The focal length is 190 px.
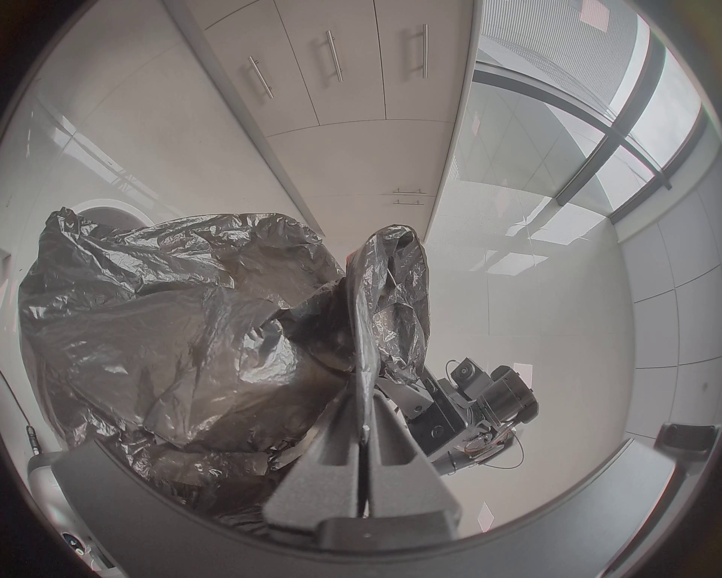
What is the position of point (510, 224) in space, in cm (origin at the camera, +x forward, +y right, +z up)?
(115.9, 108.8, 48.4)

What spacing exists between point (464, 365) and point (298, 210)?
1.21 meters

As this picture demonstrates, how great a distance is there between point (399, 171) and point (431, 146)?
0.17m

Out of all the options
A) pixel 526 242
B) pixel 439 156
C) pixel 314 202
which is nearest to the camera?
pixel 439 156

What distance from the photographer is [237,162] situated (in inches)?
23.11

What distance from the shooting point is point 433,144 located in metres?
0.56

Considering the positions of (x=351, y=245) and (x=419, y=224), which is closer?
(x=419, y=224)

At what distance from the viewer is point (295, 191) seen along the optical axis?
3.053ft

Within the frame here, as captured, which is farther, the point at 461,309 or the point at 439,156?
the point at 461,309

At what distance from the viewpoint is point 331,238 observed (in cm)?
131.5

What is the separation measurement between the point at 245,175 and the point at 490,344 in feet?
4.91

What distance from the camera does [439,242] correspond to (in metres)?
1.20

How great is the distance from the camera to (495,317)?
3.374 ft

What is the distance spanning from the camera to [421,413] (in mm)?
159

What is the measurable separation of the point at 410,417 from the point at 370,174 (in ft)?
2.75

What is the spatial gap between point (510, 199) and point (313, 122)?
150.8 centimetres

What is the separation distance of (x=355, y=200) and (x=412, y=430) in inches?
37.85

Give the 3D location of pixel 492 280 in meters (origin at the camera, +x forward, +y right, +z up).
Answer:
(1.084, 0.822, 0.061)

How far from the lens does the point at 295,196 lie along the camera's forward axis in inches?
38.69

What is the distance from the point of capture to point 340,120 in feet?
1.67

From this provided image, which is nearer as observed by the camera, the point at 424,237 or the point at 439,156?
the point at 439,156

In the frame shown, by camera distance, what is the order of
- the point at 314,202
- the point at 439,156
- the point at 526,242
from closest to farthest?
the point at 439,156 < the point at 314,202 < the point at 526,242

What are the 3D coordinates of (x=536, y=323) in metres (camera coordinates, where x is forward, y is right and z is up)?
(0.966, 1.115, -0.211)
